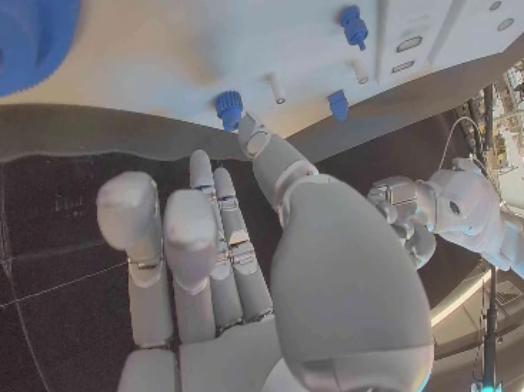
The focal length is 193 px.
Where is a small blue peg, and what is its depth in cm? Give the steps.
Position in the image: (229, 107)
Opposite edges: (217, 114), (242, 108)
Apparent span = √((242 − 217)² + (114 − 108)²) = 26 px
True span ≈ 2.0 cm
Distance from the camera = focal length × true span / apparent span = 193 × 2.0 / 26 = 14.8 cm
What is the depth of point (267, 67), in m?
0.13
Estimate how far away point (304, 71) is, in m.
0.15
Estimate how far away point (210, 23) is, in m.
0.08
